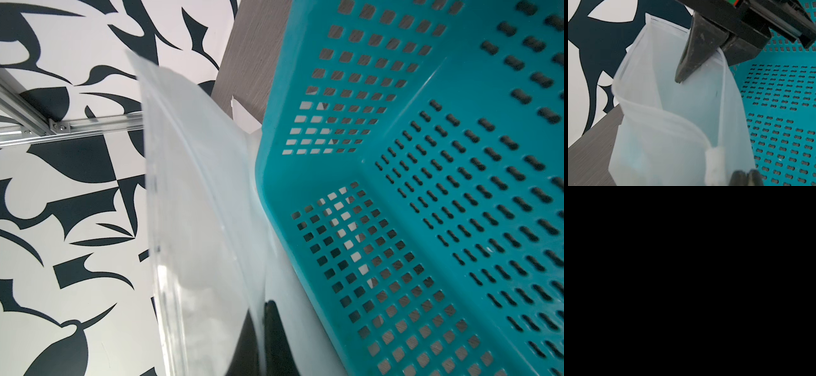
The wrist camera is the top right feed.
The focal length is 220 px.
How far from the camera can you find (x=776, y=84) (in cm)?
32.4

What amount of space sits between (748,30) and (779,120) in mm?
202

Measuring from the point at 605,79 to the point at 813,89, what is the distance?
0.453m

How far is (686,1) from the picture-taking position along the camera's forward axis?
0.393 ft

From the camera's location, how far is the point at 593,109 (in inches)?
22.80

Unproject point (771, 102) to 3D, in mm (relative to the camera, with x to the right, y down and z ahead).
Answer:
(119, 13, 311)

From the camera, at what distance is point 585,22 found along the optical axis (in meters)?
0.494

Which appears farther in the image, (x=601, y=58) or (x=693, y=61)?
(x=601, y=58)

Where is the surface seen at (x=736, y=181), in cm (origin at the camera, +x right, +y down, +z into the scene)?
(1.8, 3.2, 8.8)

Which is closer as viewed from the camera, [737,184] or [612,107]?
[737,184]

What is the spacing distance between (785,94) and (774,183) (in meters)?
0.116

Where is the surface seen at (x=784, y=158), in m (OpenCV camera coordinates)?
(0.113, 0.074, 0.260)

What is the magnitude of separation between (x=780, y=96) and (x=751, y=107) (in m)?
0.046

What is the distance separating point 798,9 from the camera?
13.3 centimetres

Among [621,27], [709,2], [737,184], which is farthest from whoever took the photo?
[621,27]

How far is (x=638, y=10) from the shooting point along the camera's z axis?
1.688 feet

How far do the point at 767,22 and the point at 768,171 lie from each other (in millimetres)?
194

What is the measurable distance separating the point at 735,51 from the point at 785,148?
6.91 inches

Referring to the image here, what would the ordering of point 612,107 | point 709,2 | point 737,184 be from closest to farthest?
point 737,184 → point 709,2 → point 612,107

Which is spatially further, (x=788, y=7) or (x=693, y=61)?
(x=693, y=61)

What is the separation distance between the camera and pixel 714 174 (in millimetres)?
104

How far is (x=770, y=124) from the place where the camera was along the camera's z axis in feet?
0.972

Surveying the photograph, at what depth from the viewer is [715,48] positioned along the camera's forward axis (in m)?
0.147
